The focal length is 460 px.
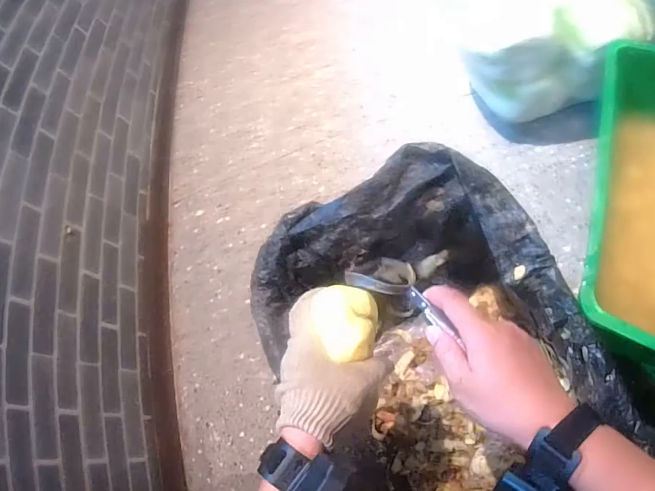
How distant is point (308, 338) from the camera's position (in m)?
0.394

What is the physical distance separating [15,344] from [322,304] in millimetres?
624

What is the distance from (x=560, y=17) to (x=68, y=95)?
3.612ft

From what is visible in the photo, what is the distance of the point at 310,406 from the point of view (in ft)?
1.187

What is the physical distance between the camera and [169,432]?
3.127ft

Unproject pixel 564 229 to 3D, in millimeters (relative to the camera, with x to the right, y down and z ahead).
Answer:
(482, -45, 841)

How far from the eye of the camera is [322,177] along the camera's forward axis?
1080 millimetres

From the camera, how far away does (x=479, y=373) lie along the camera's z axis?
0.285 m

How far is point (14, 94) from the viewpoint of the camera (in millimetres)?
788

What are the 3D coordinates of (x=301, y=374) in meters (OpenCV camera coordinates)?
(-0.023, 0.110, 0.379)

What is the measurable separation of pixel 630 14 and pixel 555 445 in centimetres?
79.0

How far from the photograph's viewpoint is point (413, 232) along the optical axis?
2.113 feet

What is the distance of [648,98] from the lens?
659 millimetres

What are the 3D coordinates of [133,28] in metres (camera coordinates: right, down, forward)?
(-0.657, -0.749, 1.306)

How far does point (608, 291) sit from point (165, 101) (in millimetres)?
1361

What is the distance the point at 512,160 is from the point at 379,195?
1.566ft

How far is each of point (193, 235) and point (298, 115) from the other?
1.407 feet

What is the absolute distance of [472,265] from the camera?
0.812 meters
